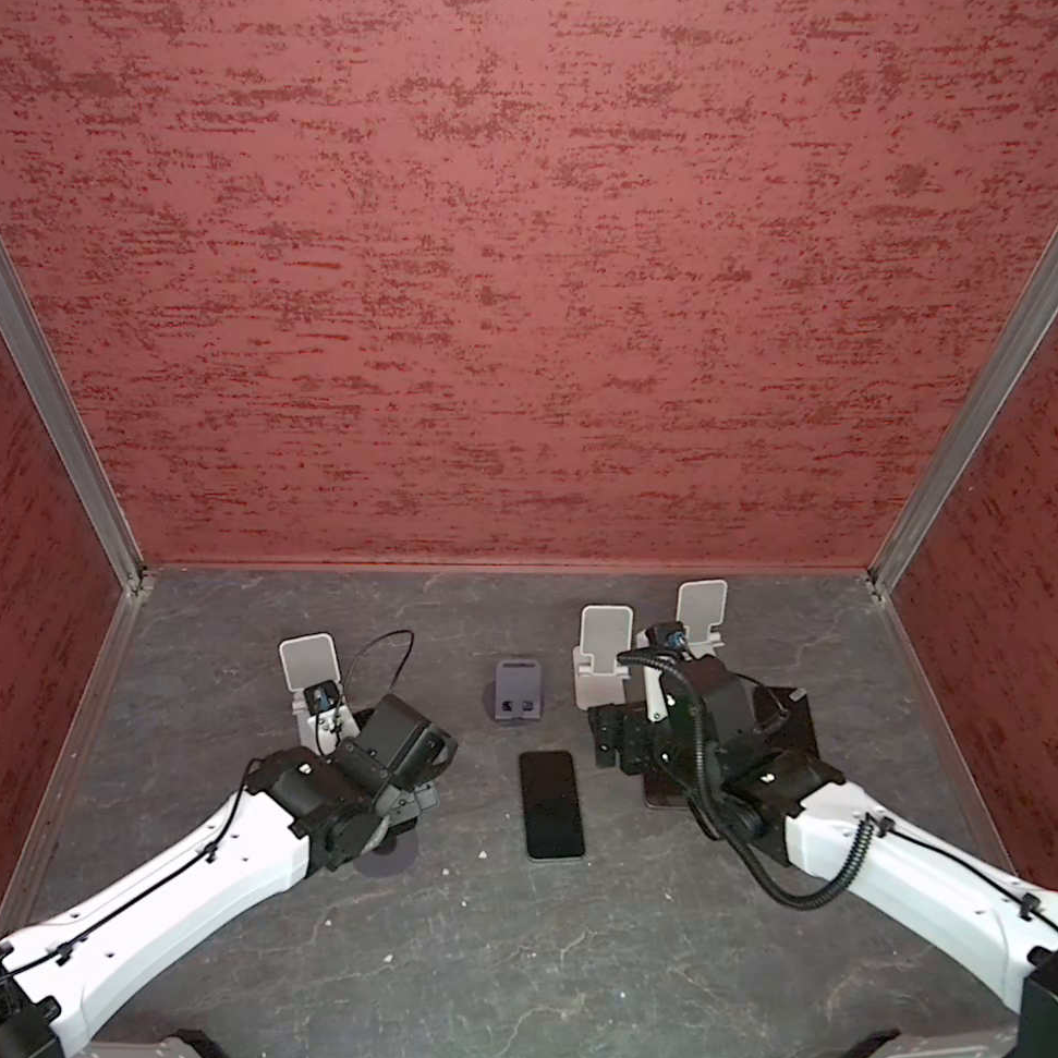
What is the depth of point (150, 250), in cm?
88.4
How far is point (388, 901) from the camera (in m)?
0.902
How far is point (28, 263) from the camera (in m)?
0.901
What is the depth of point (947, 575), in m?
1.125
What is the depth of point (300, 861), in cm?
53.6
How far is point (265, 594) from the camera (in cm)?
120.7
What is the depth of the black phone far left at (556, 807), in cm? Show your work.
Edges: (556, 758), (556, 856)
Real span ≈ 12.6 cm
Apparent span = 856 - 758 = 98 px
Focal length ≈ 790 px
Distance = focal length × real span / apparent span = 790 × 12.6 / 98 = 101.6 cm
